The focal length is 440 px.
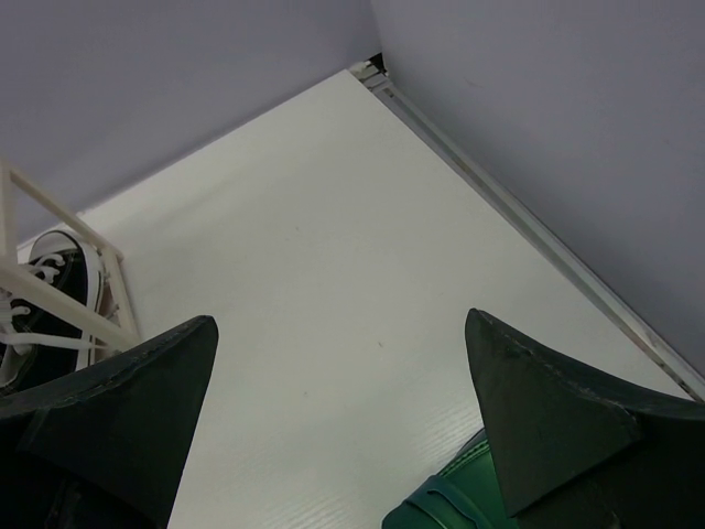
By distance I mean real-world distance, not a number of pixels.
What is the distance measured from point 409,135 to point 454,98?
74 millimetres

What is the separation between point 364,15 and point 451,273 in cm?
45.0

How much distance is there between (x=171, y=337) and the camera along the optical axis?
11.7cm

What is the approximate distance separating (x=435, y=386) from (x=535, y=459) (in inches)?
12.88

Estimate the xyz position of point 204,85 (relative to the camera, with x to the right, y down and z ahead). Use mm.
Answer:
(-220, -267, 633)

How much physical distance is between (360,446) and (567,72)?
0.375 m

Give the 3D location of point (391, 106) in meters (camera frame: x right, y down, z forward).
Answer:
(0.056, -0.247, 0.665)

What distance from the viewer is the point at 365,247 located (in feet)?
1.684

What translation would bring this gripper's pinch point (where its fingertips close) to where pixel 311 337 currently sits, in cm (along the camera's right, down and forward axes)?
(-4.2, 5.6, 31.9)

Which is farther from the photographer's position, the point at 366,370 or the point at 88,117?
the point at 88,117

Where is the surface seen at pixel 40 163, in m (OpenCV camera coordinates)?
(-0.444, -0.147, 0.608)

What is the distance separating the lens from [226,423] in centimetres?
43.9

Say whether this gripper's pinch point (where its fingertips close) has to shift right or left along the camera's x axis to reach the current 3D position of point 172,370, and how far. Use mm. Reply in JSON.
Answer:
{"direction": "left", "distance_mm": 43}

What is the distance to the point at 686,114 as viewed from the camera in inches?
11.40

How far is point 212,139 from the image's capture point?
0.700 m

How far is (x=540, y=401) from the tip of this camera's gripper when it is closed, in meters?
0.074

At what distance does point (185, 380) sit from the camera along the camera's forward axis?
0.123m

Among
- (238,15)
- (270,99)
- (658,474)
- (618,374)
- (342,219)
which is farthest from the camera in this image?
(270,99)

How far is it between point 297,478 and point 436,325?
196 millimetres

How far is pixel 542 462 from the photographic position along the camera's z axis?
89 mm

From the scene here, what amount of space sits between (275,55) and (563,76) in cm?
43.6

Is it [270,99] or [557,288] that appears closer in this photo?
[557,288]

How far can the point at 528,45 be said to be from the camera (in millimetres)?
394

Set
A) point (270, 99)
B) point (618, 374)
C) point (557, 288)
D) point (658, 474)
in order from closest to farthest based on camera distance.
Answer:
point (658, 474), point (618, 374), point (557, 288), point (270, 99)

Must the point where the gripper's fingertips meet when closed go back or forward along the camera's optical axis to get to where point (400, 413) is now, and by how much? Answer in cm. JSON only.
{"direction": "forward", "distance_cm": 25.5}

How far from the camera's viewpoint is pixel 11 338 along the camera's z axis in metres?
0.424

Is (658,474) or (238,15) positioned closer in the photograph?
(658,474)
